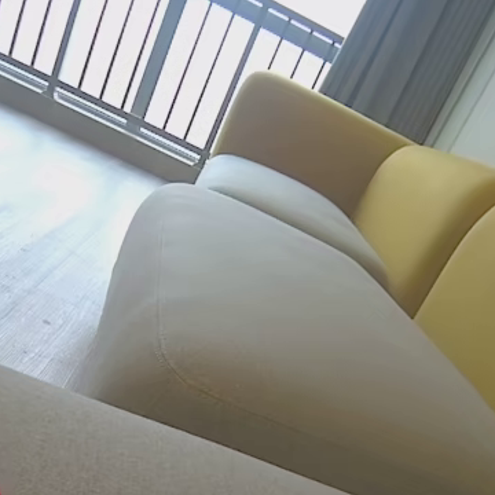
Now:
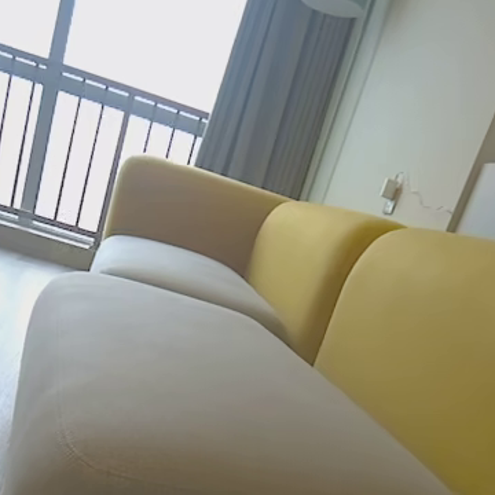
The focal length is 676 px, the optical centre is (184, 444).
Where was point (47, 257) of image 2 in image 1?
[149, 168]
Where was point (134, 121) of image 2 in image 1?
[263, 35]
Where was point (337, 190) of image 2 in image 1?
[467, 140]
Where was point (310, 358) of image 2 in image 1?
[411, 310]
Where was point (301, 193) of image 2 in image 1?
[428, 137]
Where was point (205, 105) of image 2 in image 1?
[342, 29]
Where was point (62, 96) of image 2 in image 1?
out of view
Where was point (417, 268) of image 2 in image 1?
out of view
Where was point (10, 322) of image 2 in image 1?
[104, 228]
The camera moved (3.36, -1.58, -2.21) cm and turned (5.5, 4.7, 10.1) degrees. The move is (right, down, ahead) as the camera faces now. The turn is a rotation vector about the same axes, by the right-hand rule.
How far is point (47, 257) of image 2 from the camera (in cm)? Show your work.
In image 1: (149, 168)
Lens distortion: small
Corrected for the turn = (149, 168) rotated by (-5.5, -4.7, -10.1) degrees = (54, 253)
Disparity in x = 54 - 47 = 7 px, too small to triangulate
Estimated depth ≈ 319.0 cm
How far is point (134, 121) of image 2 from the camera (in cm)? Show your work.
In image 1: (263, 35)
Lens distortion: too large to triangulate
Estimated depth ≈ 319.5 cm
